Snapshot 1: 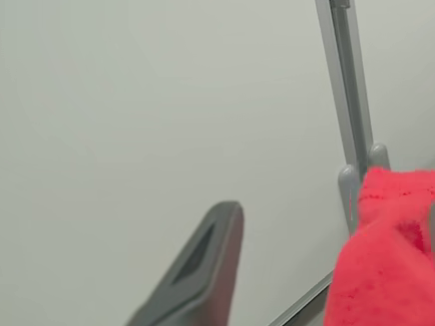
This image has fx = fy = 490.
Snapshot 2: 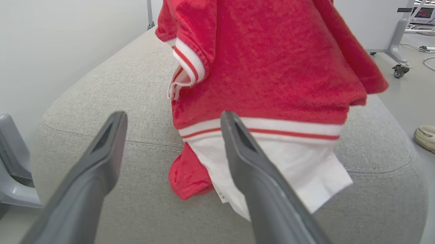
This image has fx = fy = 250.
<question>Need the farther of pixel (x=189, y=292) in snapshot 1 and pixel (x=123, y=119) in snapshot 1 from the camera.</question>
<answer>Pixel (x=123, y=119) in snapshot 1 is more distant.</answer>
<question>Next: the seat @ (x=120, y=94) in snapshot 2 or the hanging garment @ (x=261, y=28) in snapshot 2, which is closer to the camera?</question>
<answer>The hanging garment is closest.</answer>
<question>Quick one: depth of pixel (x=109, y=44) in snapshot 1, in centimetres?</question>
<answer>That's 52.5 cm.</answer>
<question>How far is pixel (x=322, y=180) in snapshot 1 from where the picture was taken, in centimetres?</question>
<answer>The depth is 72.2 cm.</answer>
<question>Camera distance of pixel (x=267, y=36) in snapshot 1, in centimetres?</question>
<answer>Maybe 61.6 cm.</answer>
